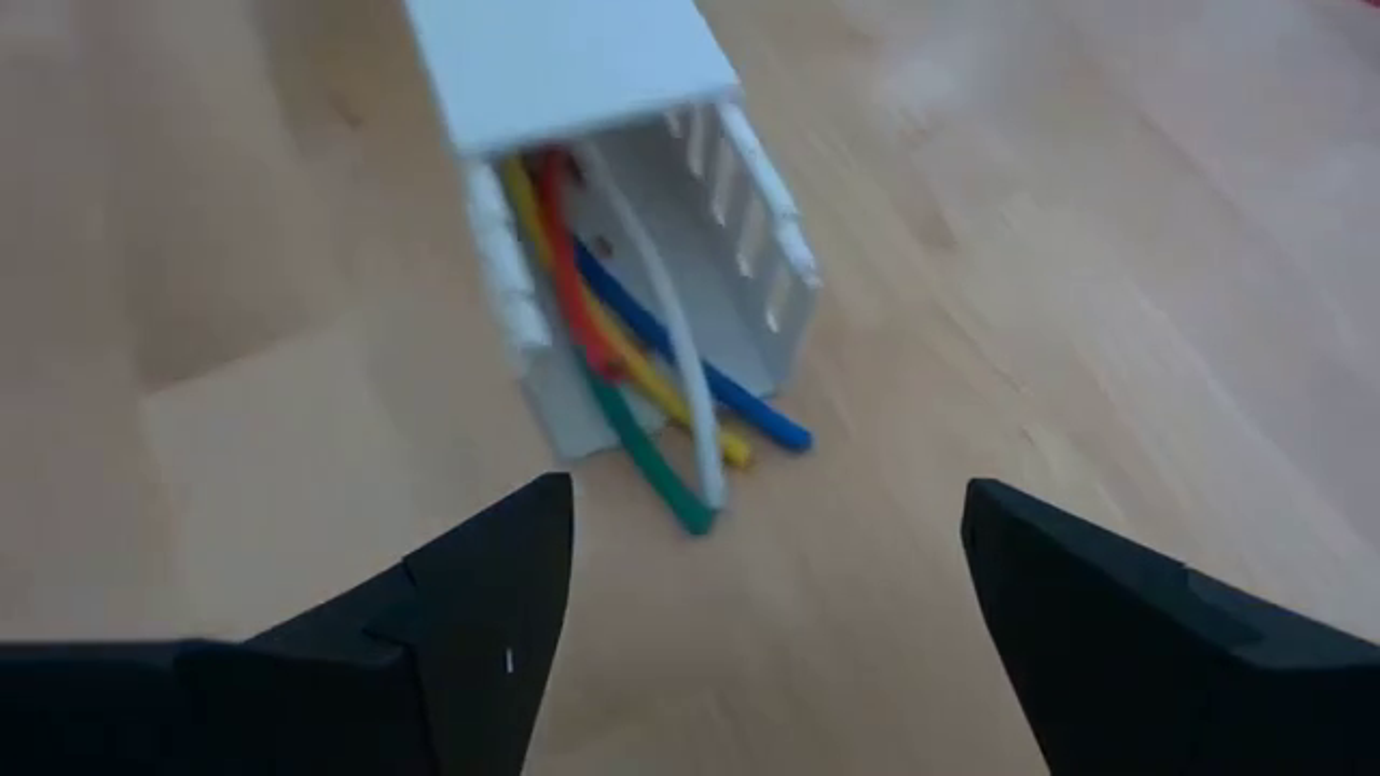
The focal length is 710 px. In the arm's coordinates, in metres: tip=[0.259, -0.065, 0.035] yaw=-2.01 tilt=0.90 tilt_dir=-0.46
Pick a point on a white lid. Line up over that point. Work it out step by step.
White lid: pixel (553, 67)
Where the gripper would land: (752, 559)
Error right in the image: about -0.038 m
Error up in the image: about 0.075 m
Image right, in the arm's axes = (cos(yaw), sin(yaw)) = (cos(-2.01), sin(-2.01)) = (-0.425, -0.905)
Image up, in the arm's axes = (-sin(yaw), cos(yaw)) = (0.905, -0.425)
Move = error right * image right + error up * image up = -0.038 * (-0.425, -0.905) + 0.075 * (0.905, -0.425) = (0.084, 0.003) m
Target = tip + move = (0.259, -0.065) + (0.084, 0.003) = (0.343, -0.062) m
Distance to move = sqrt(0.084^2 + 0.003^2) = 0.084 m
Lined up before moving (within 0.02 m)? 0.084 >= 0.02, so no
